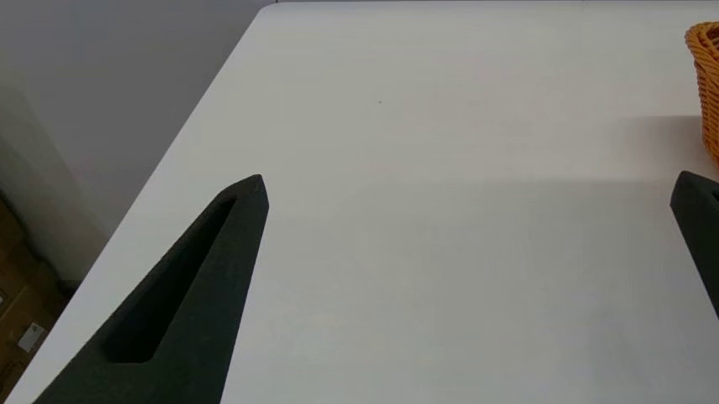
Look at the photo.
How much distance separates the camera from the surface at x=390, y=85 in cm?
54.0
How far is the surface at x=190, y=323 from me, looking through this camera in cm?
8.6
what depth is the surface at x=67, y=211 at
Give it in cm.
102.4
